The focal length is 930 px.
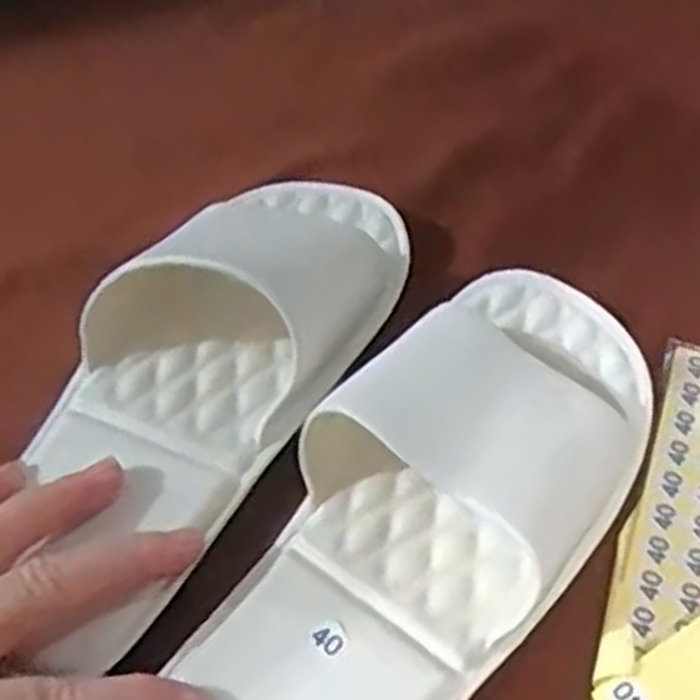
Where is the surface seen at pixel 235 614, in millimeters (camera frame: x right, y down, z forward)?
(-37, 88, 309)

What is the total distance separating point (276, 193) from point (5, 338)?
0.453 feet

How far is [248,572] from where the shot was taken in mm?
322

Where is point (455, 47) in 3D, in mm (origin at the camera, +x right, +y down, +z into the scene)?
(58, -165, 512)

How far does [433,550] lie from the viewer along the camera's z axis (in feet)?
1.04

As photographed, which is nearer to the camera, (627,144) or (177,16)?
(627,144)

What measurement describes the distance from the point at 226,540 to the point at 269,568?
0.02 m

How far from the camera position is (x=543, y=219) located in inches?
16.70

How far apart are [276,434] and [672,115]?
0.28m

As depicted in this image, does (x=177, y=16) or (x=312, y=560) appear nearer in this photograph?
(x=312, y=560)

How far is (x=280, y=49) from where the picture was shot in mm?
515

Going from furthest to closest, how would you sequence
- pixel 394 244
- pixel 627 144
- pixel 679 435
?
pixel 627 144, pixel 394 244, pixel 679 435

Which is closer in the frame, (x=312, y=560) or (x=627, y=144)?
(x=312, y=560)

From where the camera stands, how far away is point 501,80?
49.6 cm

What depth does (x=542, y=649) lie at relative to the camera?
30.1 cm

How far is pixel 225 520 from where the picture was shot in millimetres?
329

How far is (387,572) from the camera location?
1.024 feet

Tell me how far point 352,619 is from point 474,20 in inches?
13.91

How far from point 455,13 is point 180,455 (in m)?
0.31

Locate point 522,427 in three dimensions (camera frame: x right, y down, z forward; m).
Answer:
(0.059, 0.026, 0.313)

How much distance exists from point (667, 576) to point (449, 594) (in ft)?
0.26

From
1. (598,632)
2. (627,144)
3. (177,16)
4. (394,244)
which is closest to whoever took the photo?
(598,632)

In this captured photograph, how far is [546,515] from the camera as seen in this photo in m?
0.31
